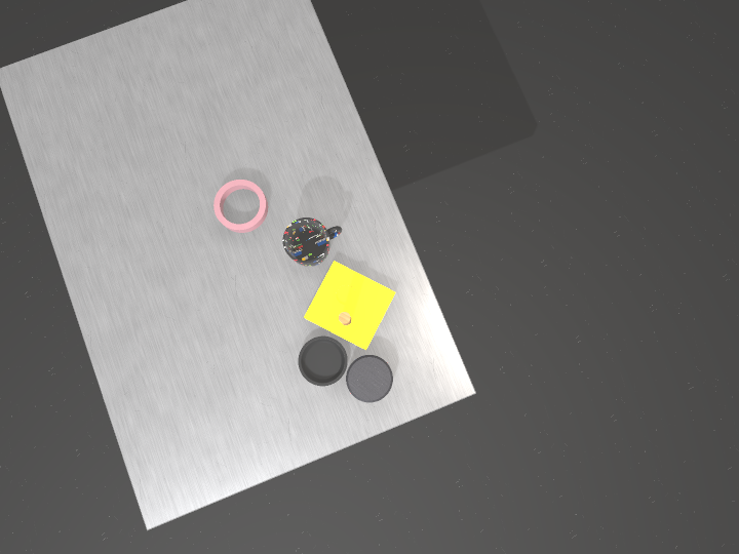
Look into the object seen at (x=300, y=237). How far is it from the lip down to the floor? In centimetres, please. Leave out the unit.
7.0
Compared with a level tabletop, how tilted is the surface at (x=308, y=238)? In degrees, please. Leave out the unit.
0
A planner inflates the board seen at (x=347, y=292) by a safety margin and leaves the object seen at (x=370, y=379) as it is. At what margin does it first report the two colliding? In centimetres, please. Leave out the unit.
0.9
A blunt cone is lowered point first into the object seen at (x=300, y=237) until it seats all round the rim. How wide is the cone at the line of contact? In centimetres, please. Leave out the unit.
7.5
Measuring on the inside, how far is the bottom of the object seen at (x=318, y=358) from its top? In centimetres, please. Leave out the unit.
1.2
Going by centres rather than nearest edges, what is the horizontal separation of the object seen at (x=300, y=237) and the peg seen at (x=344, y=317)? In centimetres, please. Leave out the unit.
15.5
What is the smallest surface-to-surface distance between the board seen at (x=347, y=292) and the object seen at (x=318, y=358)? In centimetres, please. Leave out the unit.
0.8
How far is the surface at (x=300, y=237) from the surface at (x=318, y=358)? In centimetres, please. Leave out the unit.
23.2
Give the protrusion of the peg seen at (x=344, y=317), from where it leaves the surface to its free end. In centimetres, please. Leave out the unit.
6.8
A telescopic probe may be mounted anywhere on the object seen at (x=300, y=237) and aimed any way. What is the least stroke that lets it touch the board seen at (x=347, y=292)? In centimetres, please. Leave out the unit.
1.5
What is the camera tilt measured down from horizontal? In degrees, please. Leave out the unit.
82
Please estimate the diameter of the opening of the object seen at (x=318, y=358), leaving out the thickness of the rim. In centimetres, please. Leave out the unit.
8.2
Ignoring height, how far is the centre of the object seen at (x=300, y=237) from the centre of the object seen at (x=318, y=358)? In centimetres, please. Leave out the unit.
21.5
